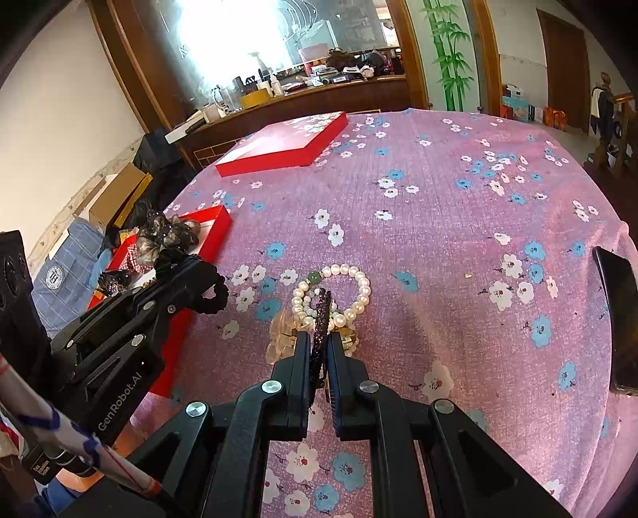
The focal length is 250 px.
**From the camera, how far is the desk at (438, 223)? (in m)**
approx. 0.230 metres

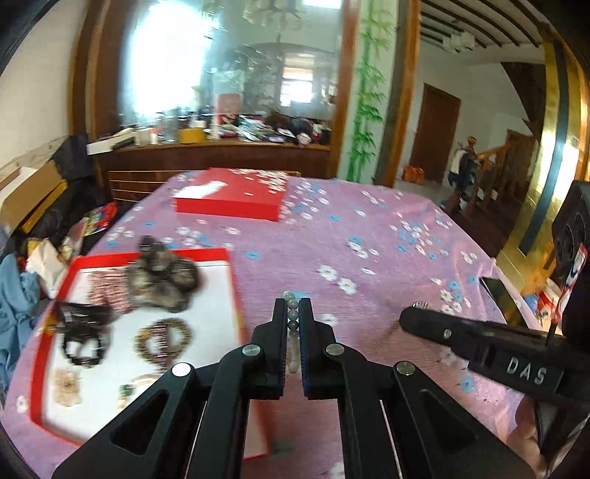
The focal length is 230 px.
**From the camera, how far is the point at (222, 330)? (in m)**
approx. 0.231 metres

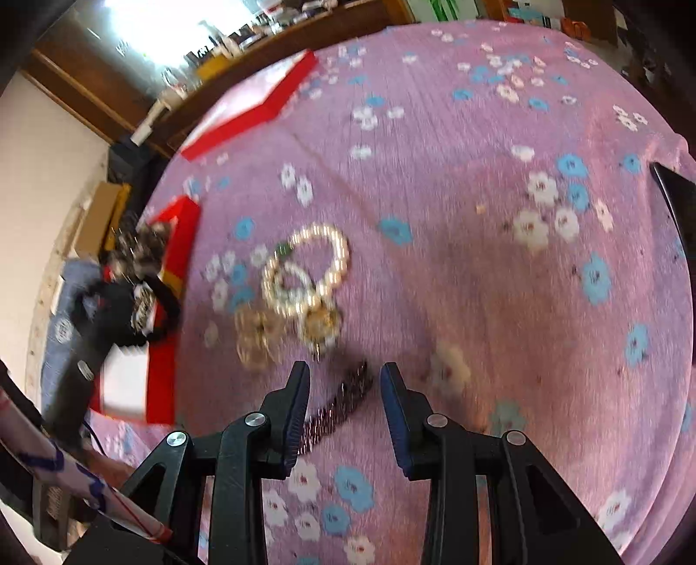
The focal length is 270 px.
**From the camera, how far is the point at (407, 461)? (in m)**
approx. 0.069 metres

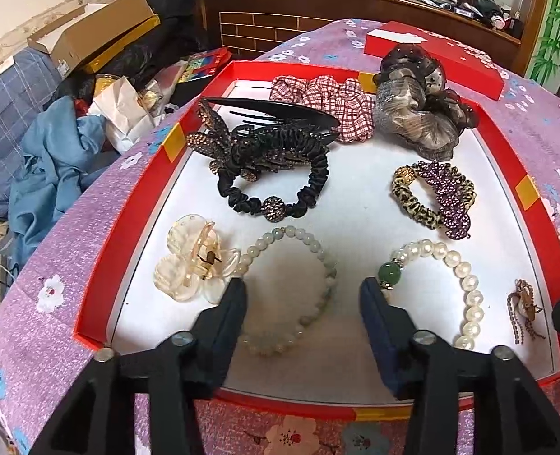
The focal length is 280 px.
**From the camera, how far is the rhinestone bow clip at (233, 140)? (in m)**
approx. 0.147 metres

